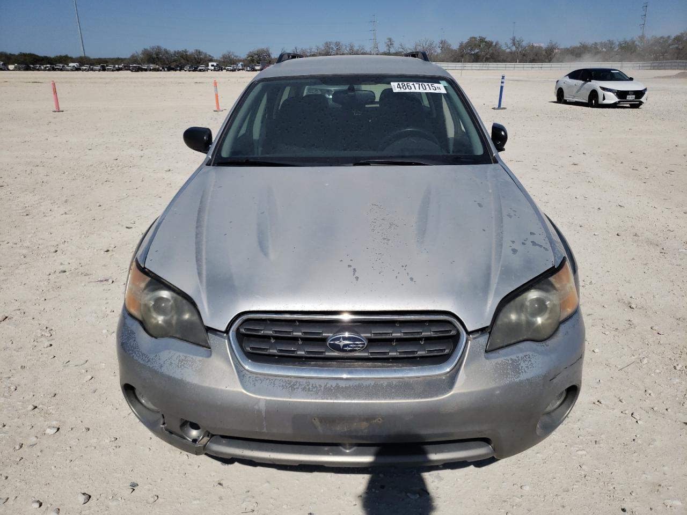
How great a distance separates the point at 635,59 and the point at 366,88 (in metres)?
88.5

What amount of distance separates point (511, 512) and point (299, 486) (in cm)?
87

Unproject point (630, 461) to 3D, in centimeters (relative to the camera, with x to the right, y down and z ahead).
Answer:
(130, 92, 226)

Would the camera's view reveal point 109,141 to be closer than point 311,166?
No

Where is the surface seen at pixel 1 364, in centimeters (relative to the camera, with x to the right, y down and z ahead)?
(-205, 64, 299)

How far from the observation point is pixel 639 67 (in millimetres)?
56938

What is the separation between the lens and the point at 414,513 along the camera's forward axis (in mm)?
2006

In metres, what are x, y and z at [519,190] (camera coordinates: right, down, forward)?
(0.89, -0.34, 2.54)

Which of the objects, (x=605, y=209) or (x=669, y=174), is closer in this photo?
(x=605, y=209)

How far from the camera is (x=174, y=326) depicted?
185 centimetres

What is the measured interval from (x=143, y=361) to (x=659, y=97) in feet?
77.1

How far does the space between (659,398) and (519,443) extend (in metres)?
1.36

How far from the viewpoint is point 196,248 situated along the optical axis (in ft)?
6.76

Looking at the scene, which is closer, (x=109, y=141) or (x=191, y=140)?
(x=191, y=140)

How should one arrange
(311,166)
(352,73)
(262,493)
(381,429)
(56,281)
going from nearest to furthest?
1. (381,429)
2. (262,493)
3. (311,166)
4. (352,73)
5. (56,281)

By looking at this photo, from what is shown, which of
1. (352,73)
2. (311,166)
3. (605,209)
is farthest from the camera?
(605,209)

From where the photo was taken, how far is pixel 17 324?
3438mm

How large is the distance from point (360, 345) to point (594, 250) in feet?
12.1

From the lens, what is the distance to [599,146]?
9648mm

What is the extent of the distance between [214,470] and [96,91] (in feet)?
95.2

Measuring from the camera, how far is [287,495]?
210 cm

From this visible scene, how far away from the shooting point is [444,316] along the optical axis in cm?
175

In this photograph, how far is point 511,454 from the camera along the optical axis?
1.83 metres
